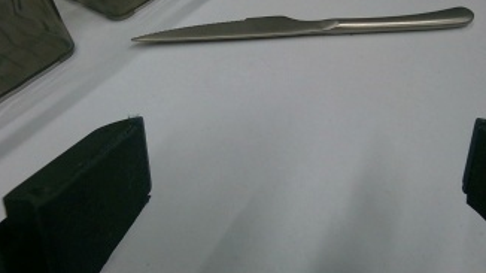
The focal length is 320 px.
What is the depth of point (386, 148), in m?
0.166
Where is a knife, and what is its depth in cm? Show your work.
Location: (264, 27)
Opposite edges: (152, 33), (474, 17)
Apparent size = √((474 − 152)² + (33 − 17)²) = 322 px
Real size ≈ 22.3 cm
Distance = focal length × real size ÷ apparent size = 320 × 22.3 ÷ 322 = 22.2 cm
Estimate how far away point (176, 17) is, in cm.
21.9
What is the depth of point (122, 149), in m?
0.072
